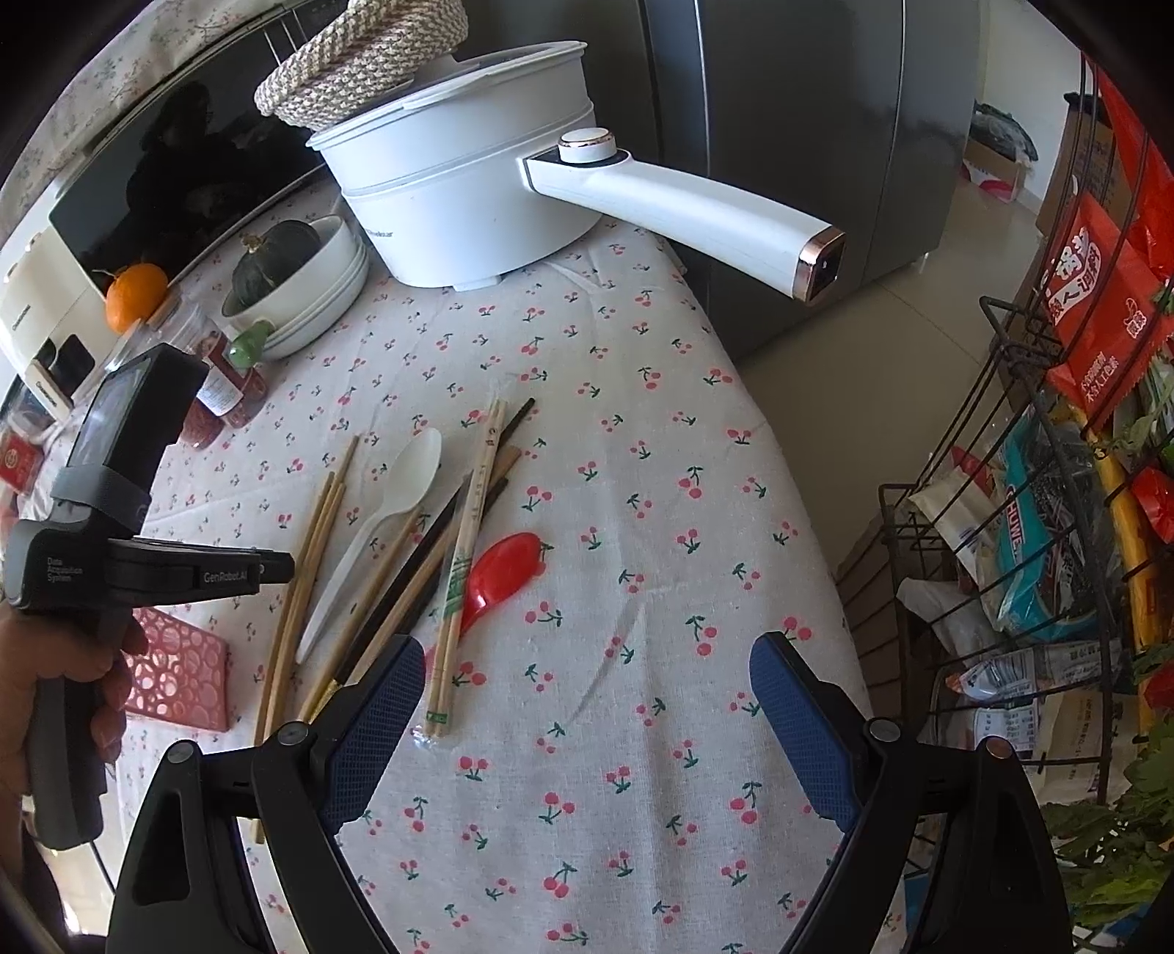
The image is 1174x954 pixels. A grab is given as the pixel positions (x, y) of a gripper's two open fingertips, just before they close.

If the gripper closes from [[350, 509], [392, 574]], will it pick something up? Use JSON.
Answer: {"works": true}

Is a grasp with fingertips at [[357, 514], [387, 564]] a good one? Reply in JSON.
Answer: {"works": true}

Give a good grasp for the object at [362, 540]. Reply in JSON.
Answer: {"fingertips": [[358, 522], [384, 556]]}

